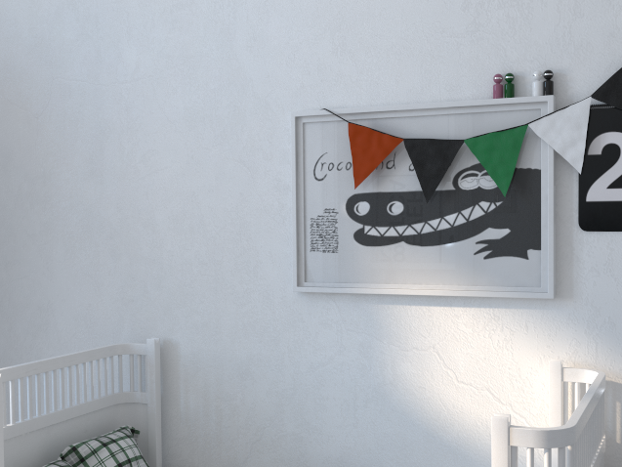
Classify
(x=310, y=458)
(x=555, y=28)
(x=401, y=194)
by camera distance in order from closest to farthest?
1. (x=555, y=28)
2. (x=401, y=194)
3. (x=310, y=458)

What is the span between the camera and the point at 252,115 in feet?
8.05

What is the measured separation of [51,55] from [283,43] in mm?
810

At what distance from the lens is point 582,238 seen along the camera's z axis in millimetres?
2088

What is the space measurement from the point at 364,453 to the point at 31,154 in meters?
1.41

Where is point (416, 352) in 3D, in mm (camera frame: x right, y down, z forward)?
(277, 312, 2267)

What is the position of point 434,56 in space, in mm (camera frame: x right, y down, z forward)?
(317, -456, 2233)

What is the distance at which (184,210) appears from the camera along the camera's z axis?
255 cm

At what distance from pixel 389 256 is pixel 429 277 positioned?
0.12 m

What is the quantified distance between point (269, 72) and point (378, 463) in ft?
3.65

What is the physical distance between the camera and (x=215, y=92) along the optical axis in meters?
2.50

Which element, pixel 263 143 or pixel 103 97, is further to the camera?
pixel 103 97

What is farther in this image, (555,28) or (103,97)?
(103,97)

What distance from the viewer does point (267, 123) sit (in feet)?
7.99

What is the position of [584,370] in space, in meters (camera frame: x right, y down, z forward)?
(0.65, 0.33, 2.05)

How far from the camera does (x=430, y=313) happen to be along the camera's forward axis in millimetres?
2248

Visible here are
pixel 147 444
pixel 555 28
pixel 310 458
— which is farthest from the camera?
pixel 147 444

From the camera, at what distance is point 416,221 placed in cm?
224

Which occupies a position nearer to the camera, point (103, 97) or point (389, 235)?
point (389, 235)

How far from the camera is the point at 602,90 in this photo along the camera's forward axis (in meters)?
2.03

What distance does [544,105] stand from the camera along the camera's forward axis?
82.5 inches

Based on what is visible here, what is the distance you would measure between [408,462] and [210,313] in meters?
0.71

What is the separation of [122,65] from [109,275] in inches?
25.1
